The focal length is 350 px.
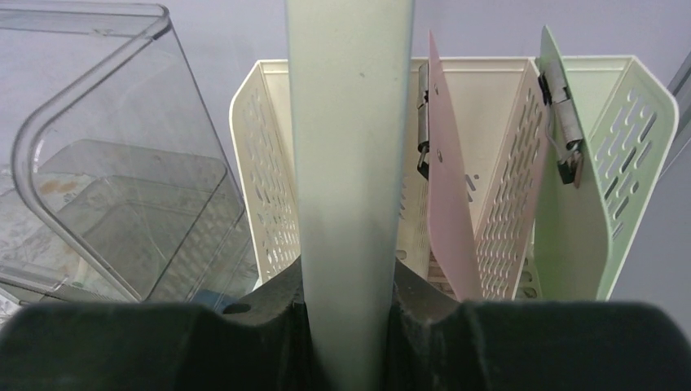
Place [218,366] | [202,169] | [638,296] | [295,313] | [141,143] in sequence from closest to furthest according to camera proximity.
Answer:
[218,366] < [295,313] < [141,143] < [202,169] < [638,296]

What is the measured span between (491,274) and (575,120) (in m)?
0.25

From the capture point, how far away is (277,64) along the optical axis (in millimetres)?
327

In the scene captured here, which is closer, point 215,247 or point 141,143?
point 141,143

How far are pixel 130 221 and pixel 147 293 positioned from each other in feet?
0.22

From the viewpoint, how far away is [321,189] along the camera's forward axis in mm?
65

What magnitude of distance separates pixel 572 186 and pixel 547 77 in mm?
79

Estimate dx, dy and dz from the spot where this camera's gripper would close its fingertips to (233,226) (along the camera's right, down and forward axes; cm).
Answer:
(-13.2, 1.3, 25.6)

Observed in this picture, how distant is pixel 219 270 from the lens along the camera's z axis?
0.39 metres

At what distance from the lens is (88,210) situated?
0.23 meters

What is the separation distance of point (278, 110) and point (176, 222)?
0.15 metres

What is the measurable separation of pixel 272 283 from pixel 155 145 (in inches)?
9.55

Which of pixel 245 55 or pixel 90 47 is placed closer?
pixel 90 47

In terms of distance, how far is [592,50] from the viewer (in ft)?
1.12

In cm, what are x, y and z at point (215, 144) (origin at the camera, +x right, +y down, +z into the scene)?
(-13.6, -5.6, 35.9)

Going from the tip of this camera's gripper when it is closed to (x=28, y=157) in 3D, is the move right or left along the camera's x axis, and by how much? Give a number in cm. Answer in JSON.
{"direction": "left", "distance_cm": 17.2}

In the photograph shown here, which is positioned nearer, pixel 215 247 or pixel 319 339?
pixel 319 339

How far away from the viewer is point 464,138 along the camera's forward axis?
0.36 m

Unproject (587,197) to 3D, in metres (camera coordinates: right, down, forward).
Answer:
(0.122, -0.001, 0.178)

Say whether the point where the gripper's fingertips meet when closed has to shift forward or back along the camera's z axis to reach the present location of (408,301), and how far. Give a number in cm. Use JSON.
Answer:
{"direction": "back", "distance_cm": 7.1}

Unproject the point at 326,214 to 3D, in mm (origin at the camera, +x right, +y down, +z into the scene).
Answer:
(-4, 3, 66)

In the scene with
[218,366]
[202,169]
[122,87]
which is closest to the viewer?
[218,366]

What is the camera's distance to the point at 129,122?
0.827 ft

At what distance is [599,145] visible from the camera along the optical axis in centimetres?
32.9

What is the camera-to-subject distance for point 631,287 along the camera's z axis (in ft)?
1.39

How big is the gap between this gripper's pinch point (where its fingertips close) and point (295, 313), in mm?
74
